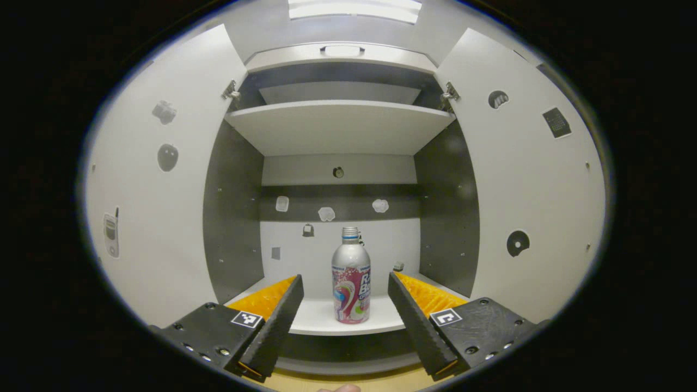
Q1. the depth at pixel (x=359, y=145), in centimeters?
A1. 45.5

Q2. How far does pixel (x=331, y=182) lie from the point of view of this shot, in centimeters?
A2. 49.1

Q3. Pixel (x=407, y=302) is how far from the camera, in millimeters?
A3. 96

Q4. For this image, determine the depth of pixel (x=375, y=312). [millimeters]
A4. 255

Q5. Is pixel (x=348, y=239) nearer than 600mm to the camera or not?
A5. Yes.

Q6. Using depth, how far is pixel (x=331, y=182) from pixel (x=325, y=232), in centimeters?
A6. 16.1

